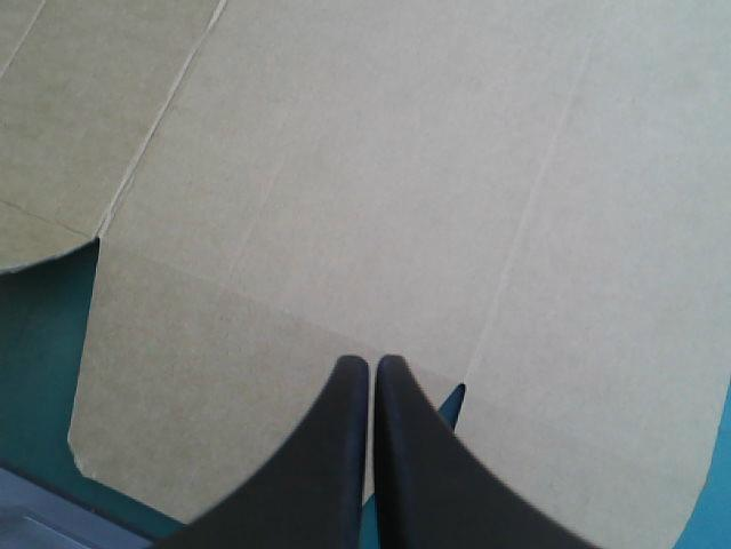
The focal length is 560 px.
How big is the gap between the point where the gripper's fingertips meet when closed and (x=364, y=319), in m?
0.129

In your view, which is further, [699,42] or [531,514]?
[699,42]

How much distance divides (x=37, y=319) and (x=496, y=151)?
0.228 meters

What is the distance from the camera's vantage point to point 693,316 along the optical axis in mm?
242

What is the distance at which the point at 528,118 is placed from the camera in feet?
0.877

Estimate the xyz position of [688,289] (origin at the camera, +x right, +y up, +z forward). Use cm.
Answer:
(13.9, -1.8, 24.5)

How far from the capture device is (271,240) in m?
0.262

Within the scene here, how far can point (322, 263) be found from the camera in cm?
25.8

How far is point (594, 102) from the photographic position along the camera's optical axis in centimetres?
26.7

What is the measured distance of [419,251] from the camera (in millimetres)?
257

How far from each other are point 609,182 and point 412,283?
10.0 cm

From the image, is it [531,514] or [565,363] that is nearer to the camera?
[531,514]

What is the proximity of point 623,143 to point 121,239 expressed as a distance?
23.7 centimetres

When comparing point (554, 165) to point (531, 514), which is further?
point (554, 165)

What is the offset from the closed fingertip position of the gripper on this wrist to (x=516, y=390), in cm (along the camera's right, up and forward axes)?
(6.3, -2.8, 11.8)

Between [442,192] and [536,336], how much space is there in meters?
0.076

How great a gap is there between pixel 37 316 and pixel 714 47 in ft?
1.125

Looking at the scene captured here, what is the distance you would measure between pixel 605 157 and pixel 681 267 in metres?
0.058

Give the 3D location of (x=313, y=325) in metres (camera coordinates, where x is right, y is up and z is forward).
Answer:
(-0.022, -0.035, 0.252)

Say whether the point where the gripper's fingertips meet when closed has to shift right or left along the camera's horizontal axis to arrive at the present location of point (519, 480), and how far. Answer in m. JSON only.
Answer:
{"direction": "right", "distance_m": 0.062}

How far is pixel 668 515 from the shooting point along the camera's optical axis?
0.226m

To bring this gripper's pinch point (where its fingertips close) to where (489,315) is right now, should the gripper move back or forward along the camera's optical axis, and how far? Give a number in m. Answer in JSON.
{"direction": "forward", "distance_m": 0.125}

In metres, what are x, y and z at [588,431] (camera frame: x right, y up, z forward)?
(0.093, -0.076, 0.234)

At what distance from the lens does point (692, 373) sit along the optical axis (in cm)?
23.7

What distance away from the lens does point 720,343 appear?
23.9cm
